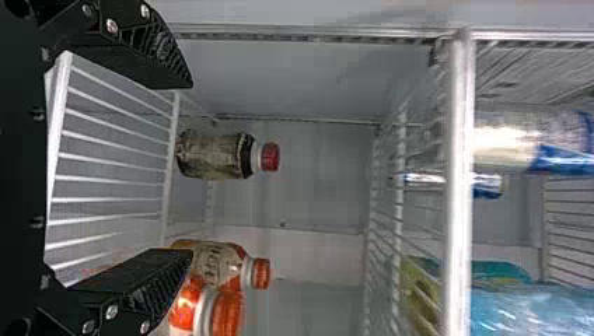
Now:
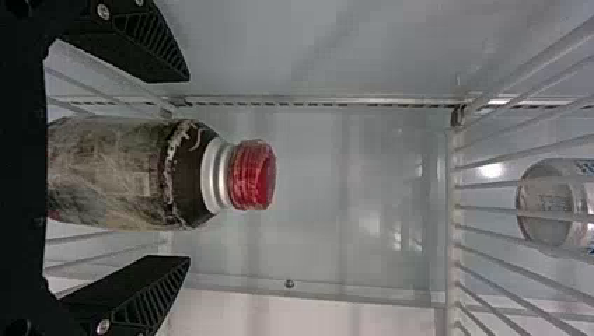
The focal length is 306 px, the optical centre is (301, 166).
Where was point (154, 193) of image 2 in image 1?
[233, 162]
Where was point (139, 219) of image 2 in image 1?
[223, 174]
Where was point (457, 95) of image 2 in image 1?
[379, 119]
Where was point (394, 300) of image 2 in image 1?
[342, 232]
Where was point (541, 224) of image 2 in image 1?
[390, 180]
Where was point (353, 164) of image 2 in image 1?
[322, 155]
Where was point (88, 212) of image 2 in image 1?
[201, 171]
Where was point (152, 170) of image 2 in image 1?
[232, 153]
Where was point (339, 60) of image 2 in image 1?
[312, 104]
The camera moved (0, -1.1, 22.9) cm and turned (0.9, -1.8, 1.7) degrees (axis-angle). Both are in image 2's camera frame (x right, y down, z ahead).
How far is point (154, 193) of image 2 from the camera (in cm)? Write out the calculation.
Same point in image 1: (233, 162)
Lens distortion: small
Corrected for the turn = (233, 162) rotated by (-0.9, 1.8, -1.7) degrees = (243, 169)
Shift in x = 243 − 154 = 89 px
Pixels from centre = 243 − 301 = -58 px
Depth = (focal length × move right − pixels from centre × move ahead) / shift = (306 × 0 − (-58) × 22.9) / 89 = (0 − (-1328.2)) / 89 = 1328.2 / 89 = 14.9 cm
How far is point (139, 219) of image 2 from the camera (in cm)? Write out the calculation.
Same point in image 1: (223, 174)
Lens distortion: small
Corrected for the turn = (223, 174) rotated by (-0.9, 1.8, -1.7) degrees = (233, 181)
Shift in x = 233 − 139 = 94 px
Pixels from centre = 233 − 301 = -68 px
Depth = (focal length × move right − pixels from centre × move ahead) / shift = (306 × 0 − (-68) × 22.9) / 94 = (0 − (-1557.2)) / 94 = 1557.2 / 94 = 16.6 cm
